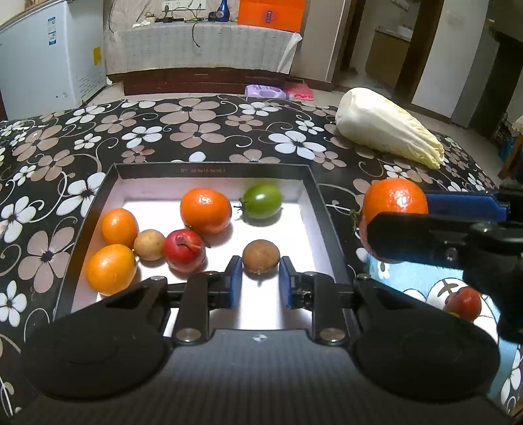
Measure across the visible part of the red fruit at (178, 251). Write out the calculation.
Physical size ≈ 2.9 cm
Opposite edges: (163, 255), (205, 247)
Size in pixels = sqrt((205 - 163)^2 + (255 - 247)^2) = 43 px
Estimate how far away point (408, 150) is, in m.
0.322
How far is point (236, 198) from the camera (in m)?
0.221
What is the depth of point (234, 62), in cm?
140.0
